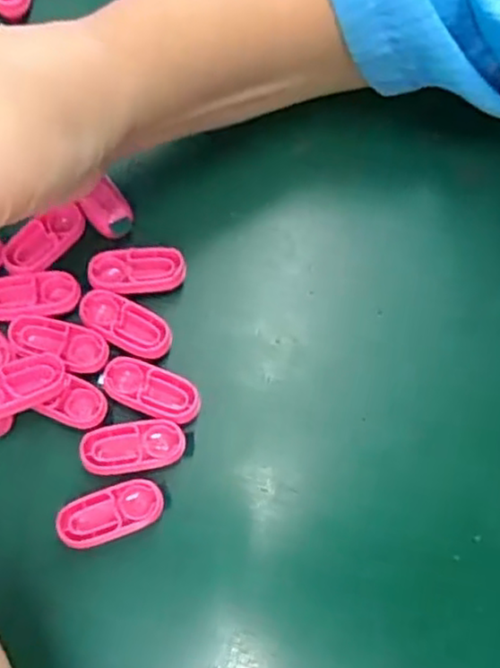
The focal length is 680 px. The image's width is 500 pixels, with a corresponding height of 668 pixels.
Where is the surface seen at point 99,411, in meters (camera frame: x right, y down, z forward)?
(-0.052, 0.028, 0.229)

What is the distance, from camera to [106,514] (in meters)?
0.215

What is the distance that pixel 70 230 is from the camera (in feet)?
0.829

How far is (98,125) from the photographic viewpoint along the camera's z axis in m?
0.200

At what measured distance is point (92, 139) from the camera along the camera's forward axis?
0.654ft

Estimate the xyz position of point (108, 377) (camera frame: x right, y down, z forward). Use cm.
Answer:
(-4.9, 1.7, 23.3)

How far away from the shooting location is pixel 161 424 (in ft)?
0.745

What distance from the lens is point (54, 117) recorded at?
0.619 feet

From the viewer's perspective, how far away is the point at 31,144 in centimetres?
18.4

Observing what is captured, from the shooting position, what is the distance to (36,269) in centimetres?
24.5

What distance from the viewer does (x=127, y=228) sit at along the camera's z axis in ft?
0.846

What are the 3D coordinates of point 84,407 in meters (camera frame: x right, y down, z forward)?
(-0.057, 0.027, 0.230)
